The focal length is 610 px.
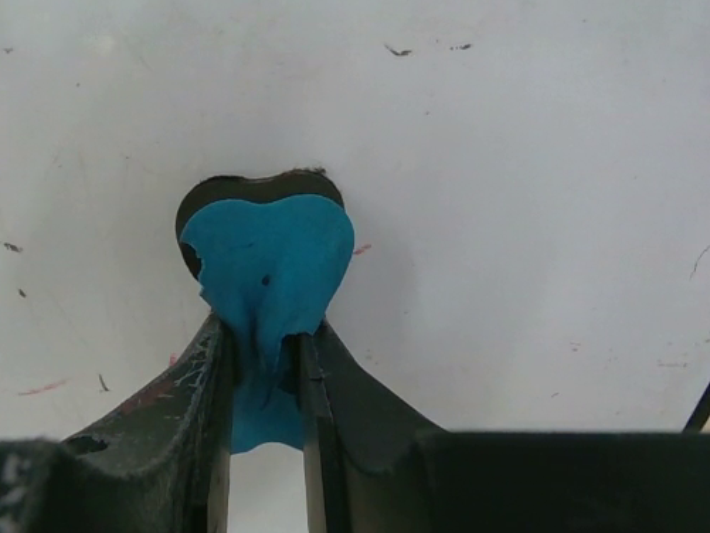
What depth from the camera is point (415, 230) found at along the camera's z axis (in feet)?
0.51

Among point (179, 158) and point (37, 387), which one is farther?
point (37, 387)

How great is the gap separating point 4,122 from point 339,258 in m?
0.08

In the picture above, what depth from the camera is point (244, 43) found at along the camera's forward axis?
122mm

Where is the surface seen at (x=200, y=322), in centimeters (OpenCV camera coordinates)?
(-4.0, 1.5, 15.7)

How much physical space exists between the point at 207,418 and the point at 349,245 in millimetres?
48

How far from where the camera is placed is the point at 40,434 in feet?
0.56

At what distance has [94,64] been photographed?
0.387ft

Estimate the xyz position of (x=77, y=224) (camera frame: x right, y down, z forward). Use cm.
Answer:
(-6.5, -1.0, 13.7)

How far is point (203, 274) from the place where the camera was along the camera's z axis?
11.8 cm

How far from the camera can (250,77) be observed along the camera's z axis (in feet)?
0.41

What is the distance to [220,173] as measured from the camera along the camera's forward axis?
0.14 m

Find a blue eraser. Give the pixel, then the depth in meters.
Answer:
[268,264], 0.120 meters

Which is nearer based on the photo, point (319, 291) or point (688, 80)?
point (319, 291)

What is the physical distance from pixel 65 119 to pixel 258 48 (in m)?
0.04

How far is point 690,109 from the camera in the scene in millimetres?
148
